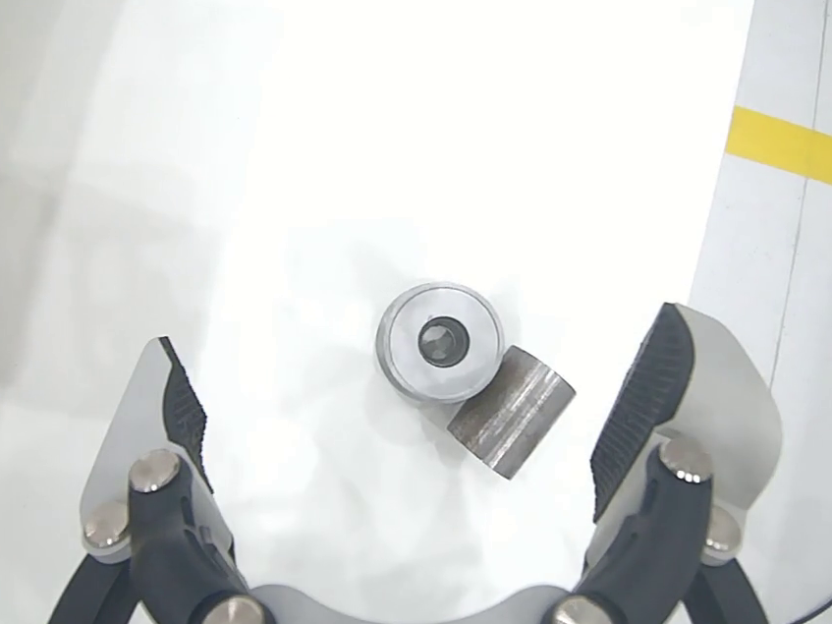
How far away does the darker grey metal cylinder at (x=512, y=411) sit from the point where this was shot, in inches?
around 8.2 in
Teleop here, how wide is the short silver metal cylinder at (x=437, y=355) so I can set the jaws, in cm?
around 5.0 cm
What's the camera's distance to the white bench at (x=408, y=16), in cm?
around 25.3 cm
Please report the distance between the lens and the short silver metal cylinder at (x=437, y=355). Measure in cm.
around 19.1 cm
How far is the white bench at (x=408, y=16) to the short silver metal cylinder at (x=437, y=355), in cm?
around 18.7 cm
